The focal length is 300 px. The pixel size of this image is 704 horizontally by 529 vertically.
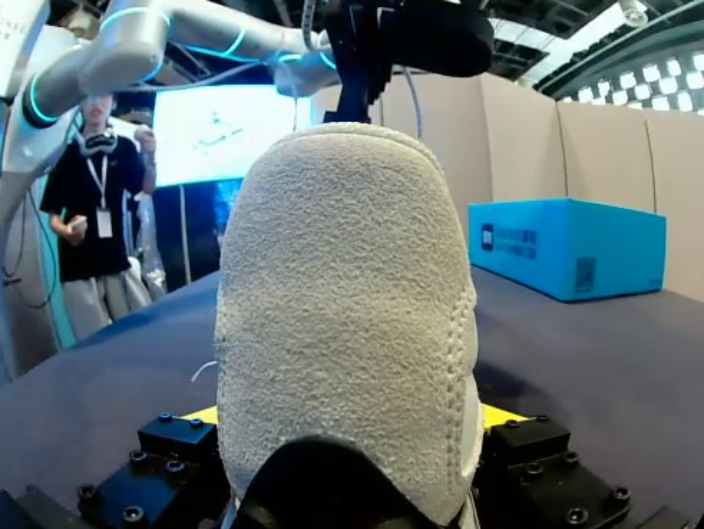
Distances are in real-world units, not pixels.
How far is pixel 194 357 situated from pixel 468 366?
0.824 feet

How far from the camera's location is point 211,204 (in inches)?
76.49

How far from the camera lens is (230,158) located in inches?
65.77

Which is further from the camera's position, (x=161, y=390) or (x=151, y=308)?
(x=151, y=308)

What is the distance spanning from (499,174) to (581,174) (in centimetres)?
81.8

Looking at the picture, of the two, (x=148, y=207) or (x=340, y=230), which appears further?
(x=148, y=207)

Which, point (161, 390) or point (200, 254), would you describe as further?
point (200, 254)

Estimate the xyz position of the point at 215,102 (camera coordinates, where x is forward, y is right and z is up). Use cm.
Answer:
(155.9, -84.4, 103.2)

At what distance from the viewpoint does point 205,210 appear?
6.239ft

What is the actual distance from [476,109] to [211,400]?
2024 millimetres

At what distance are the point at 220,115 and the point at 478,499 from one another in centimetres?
201.7

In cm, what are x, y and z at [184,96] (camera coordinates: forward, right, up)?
(146.6, -103.9, 107.4)

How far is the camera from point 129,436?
4.72 inches

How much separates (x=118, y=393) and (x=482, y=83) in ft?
6.96

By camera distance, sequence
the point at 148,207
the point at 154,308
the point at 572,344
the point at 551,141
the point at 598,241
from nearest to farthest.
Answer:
the point at 572,344, the point at 598,241, the point at 154,308, the point at 551,141, the point at 148,207

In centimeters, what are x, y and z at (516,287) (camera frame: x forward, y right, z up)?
(43.4, 26.5, -3.2)

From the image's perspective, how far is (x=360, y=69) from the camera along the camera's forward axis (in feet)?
0.58

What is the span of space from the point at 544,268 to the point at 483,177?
1512 mm

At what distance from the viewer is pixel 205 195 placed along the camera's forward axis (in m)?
1.85

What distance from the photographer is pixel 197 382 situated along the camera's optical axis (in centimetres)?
19.2

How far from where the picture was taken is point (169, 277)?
214.5 cm

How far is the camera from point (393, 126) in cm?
180.4

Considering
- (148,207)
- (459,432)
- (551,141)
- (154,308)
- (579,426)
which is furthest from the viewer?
(148,207)
